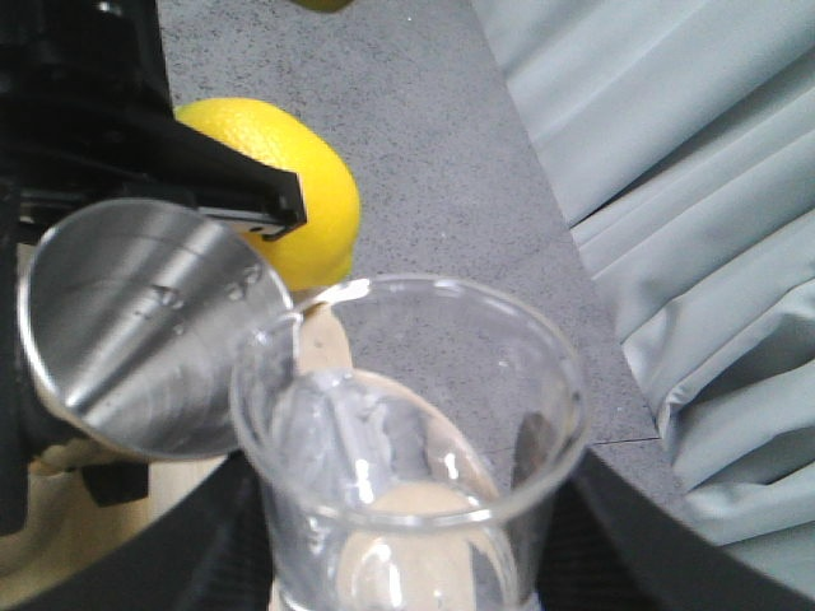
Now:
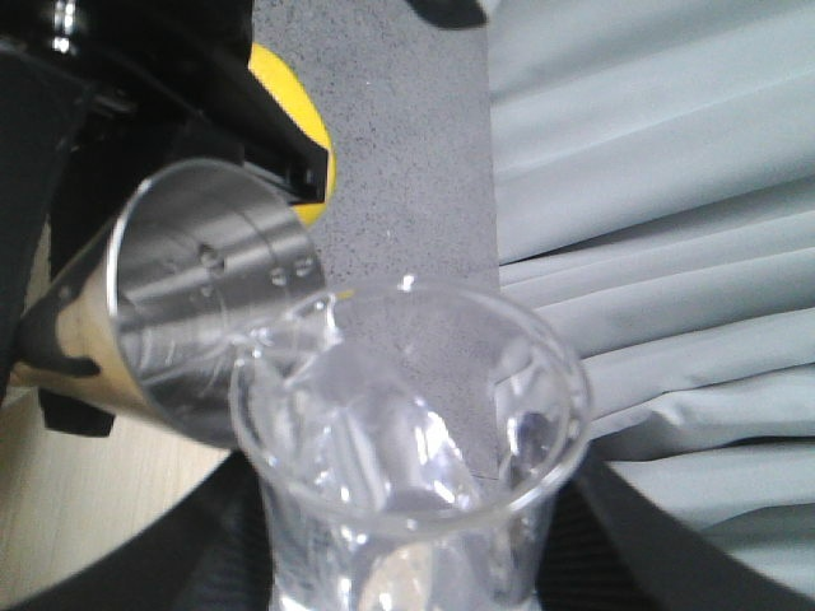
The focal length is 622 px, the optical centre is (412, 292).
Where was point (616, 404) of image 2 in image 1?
[742, 320]
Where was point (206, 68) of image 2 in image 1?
moved
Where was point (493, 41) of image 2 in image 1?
[486, 18]
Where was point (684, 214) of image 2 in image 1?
[742, 103]
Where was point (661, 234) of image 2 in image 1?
[726, 133]
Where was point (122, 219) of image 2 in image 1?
moved
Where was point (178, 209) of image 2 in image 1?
moved
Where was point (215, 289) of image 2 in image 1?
moved
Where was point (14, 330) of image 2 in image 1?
moved
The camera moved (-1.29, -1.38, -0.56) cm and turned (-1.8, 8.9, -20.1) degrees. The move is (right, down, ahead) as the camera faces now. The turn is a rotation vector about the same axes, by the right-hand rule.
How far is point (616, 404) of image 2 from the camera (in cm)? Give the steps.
In image 1: (742, 320)
Lens distortion: small
Without the rotation = (742, 320) rotated by (1.8, -8.9, 20.1) degrees = (604, 388)
Disparity in y = 388 - 404 = -16 px
Pixels from centre = 388 - 292 = 96 px
Depth = (focal length * move down - pixels from centre * move ahead) / disparity = (622 * (-1.38) - 96 * (-0.56)) / (-16) = (-858.36 - (-53.76)) / (-16) = -804.6 / (-16) = 50.3 cm
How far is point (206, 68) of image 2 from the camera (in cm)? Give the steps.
In image 1: it moved, so can't triangulate
Depth by eye ~ 14.4 cm
